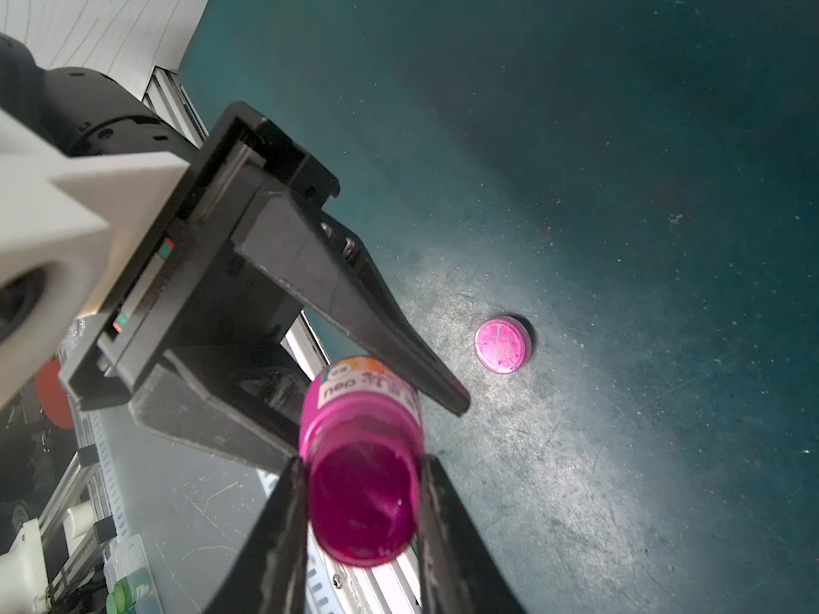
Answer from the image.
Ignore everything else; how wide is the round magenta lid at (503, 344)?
About 3.8cm.

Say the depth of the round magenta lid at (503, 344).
About 25.7cm.

